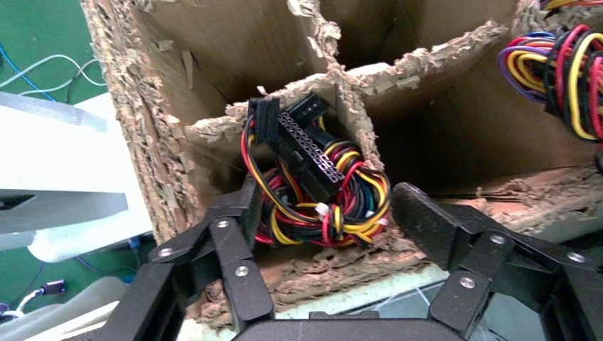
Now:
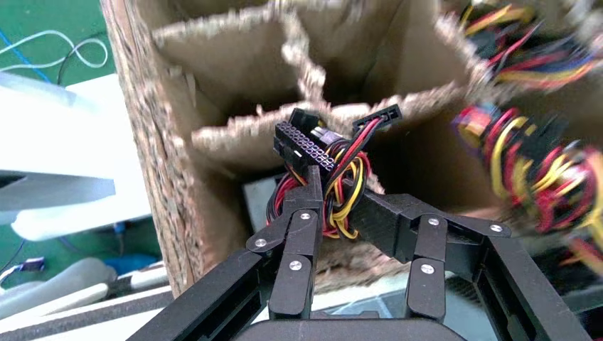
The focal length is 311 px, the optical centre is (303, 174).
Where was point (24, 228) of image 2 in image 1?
[40, 250]
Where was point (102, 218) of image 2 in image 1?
[116, 234]
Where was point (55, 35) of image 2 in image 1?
[61, 59]
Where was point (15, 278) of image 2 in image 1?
[36, 302]
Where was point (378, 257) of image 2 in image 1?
hidden
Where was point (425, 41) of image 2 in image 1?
out of view
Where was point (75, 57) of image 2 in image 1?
[82, 77]
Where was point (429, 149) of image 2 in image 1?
[466, 108]
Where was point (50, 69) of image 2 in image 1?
[58, 91]
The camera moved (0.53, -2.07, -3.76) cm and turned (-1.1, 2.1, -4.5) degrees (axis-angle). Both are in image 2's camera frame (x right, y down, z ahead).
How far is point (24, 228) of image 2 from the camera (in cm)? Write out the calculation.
Match in image 1: (40, 250)
Lens distortion: small
With the camera's turn undone = (40, 250) rotated by (1.1, -2.1, 4.5) degrees = (16, 224)
Shift in x = 16 − 24 = -8 px, too small to triangulate
Depth by eye ≈ 125.2 cm
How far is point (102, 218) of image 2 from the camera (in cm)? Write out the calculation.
Match in image 1: (116, 234)
Lens distortion: small
With the camera's turn undone = (116, 234) rotated by (1.1, -2.1, 4.5) degrees = (97, 214)
Shift in x = 97 − 102 = -5 px, too small to triangulate
Depth by eye ≈ 125.7 cm
